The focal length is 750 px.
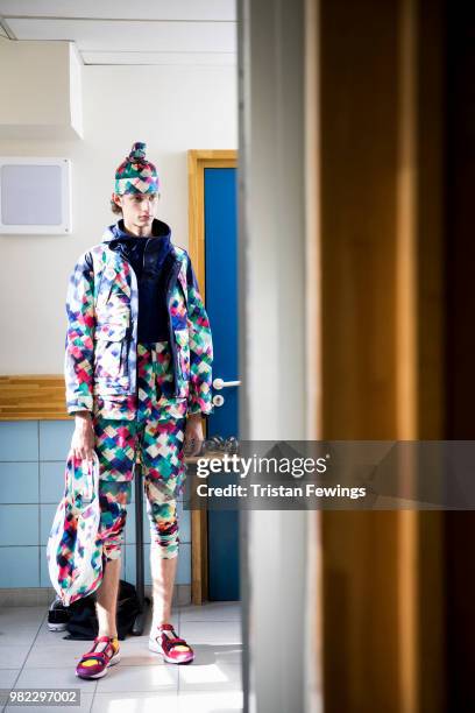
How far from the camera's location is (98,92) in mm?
3062

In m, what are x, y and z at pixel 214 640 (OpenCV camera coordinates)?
(-0.08, 1.03, 2.73)

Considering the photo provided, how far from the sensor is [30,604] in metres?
3.09

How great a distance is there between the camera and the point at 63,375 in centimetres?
305

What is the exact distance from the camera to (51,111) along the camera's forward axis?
2.87m

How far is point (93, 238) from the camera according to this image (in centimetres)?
309

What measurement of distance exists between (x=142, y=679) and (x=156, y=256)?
53.5 inches

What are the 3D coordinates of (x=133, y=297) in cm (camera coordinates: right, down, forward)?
(-33, -19, 241)

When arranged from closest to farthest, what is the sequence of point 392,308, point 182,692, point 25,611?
point 392,308 → point 182,692 → point 25,611

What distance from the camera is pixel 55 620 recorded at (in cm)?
283

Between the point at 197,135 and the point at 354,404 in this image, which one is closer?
the point at 354,404

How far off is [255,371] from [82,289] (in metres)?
1.85

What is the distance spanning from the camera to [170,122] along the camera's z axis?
10.1ft

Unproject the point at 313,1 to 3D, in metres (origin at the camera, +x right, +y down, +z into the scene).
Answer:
(0.06, -0.28, 0.60)

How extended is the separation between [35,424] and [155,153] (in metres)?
1.21

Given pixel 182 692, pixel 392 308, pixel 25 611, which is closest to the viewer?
pixel 392 308

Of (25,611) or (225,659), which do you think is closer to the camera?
(225,659)

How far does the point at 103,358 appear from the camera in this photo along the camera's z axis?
7.83 ft

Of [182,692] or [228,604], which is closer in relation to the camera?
[182,692]

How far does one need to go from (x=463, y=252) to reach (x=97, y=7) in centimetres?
227

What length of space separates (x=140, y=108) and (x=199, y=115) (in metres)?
0.24

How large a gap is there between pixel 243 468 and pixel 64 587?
6.00ft

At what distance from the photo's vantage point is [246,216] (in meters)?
0.67
